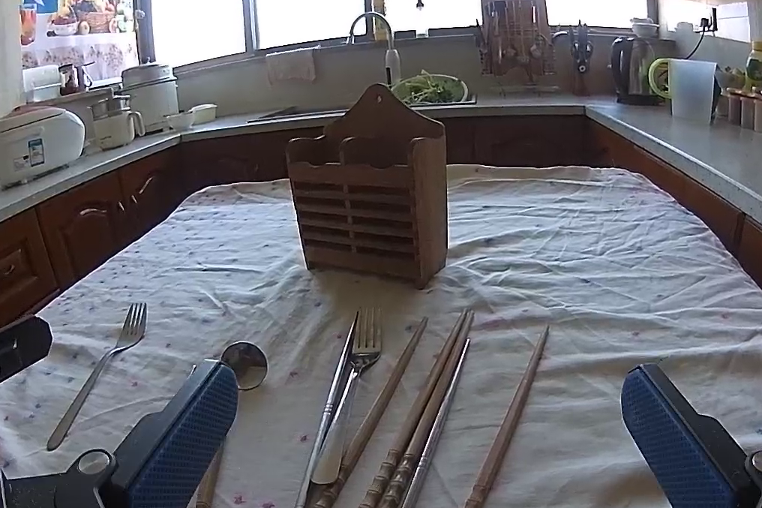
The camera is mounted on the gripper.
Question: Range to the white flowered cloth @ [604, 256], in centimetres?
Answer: approx. 46.1 centimetres

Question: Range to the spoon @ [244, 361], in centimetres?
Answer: approx. 30.4 centimetres

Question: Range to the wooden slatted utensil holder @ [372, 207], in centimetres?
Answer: approx. 42.6 centimetres

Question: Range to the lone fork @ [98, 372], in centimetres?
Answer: approx. 30.2 centimetres

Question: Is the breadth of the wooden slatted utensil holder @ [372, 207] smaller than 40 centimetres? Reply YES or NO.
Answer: YES

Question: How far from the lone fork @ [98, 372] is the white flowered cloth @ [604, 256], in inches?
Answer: approx. 19.6 inches

